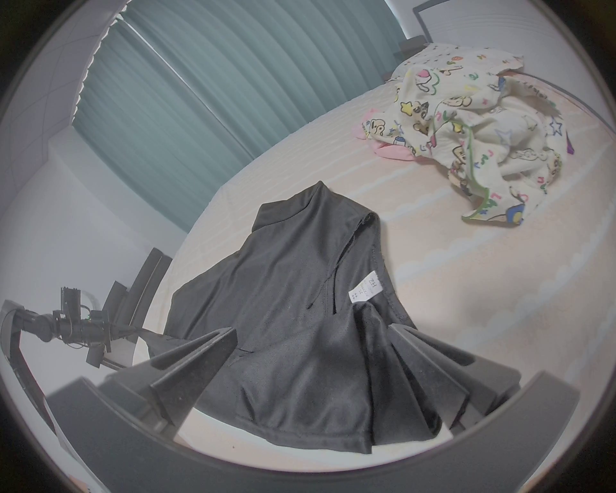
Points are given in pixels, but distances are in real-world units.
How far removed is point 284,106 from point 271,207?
133.7cm

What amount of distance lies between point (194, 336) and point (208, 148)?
5.677 feet

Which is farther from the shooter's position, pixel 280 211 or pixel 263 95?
pixel 263 95

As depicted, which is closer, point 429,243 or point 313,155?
point 429,243

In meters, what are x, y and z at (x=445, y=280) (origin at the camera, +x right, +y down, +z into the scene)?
(0.122, 0.030, 0.119)

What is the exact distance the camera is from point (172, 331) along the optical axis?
329 mm

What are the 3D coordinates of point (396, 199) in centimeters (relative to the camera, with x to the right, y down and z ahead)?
(11.9, -6.2, 20.2)

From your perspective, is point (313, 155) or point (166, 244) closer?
point (313, 155)

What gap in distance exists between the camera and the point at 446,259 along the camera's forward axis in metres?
0.128

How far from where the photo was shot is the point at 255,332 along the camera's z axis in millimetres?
190

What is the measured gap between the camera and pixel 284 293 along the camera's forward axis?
0.660ft

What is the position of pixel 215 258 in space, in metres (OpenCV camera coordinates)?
(-0.246, 0.033, 0.411)

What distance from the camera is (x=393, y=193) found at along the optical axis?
8.28 inches

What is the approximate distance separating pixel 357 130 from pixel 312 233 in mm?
346

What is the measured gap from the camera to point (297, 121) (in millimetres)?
1196

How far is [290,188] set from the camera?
0.399m

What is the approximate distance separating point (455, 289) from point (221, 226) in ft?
2.065

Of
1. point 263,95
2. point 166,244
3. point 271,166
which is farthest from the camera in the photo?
point 166,244

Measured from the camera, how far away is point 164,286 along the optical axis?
645 millimetres

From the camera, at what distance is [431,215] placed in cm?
16.1

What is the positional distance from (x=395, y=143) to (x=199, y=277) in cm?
52.6

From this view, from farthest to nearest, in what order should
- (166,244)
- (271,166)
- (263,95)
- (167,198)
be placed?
(166,244), (167,198), (263,95), (271,166)

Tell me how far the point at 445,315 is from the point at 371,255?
0.280 feet
